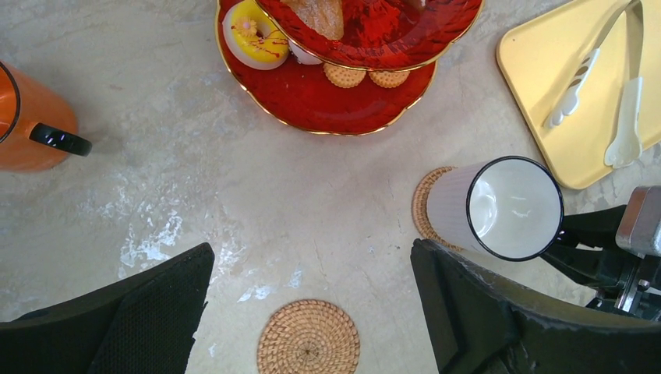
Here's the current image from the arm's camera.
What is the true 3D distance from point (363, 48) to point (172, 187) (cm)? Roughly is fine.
23 centimeters
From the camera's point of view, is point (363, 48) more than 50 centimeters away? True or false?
false
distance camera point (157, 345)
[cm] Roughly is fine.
10 centimeters
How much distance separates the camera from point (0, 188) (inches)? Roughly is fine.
12 inches
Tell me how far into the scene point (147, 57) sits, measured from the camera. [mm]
341 millimeters
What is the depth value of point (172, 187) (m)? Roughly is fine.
0.34 meters
